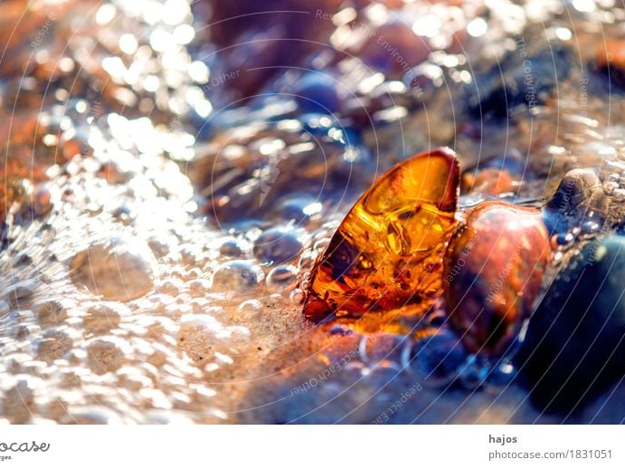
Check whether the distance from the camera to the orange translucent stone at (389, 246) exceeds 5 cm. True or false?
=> true
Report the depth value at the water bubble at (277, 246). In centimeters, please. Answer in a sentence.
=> I'd say 10.8 cm.
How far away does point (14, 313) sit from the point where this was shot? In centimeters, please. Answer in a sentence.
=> Its depth is about 10.6 cm.
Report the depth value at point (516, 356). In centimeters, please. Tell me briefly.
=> Around 10.5 cm.
